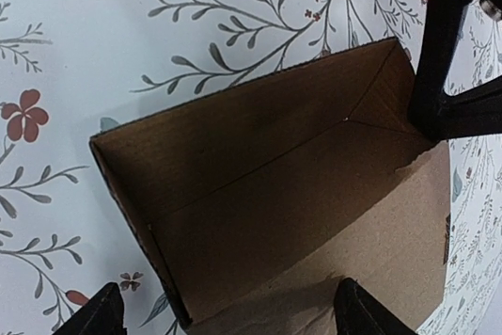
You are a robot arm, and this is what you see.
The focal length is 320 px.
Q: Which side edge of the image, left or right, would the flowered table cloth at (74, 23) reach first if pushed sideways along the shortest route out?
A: Left
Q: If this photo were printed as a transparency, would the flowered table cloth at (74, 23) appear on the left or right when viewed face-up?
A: Left
